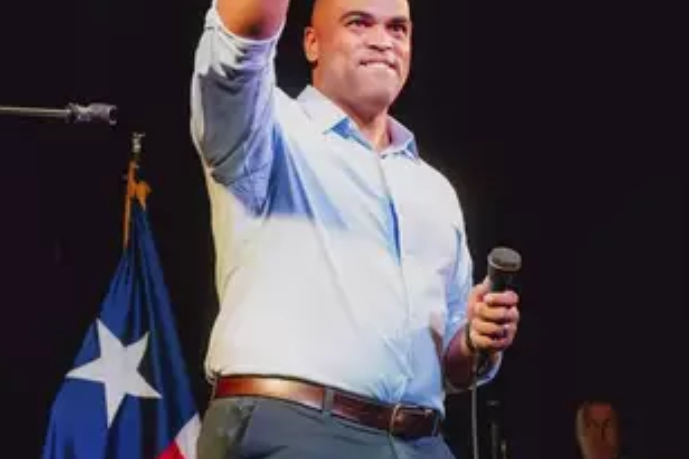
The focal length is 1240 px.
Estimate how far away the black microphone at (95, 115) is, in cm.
310.0
